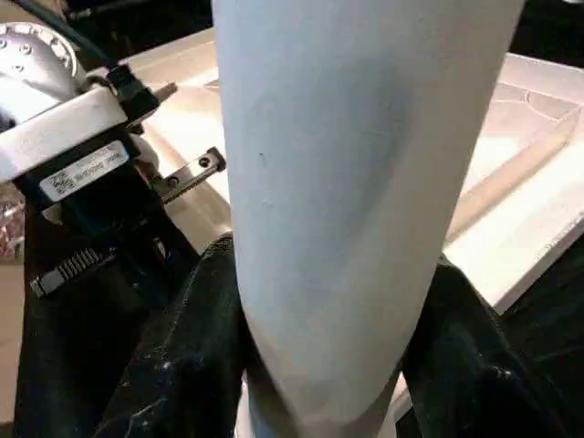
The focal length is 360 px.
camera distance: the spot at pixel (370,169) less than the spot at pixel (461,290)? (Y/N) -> Y
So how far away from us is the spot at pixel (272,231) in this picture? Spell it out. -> six centimetres
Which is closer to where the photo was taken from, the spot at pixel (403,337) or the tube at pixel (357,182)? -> the tube at pixel (357,182)
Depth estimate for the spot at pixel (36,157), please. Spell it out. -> fourteen centimetres
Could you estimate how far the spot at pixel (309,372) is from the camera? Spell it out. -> seven centimetres
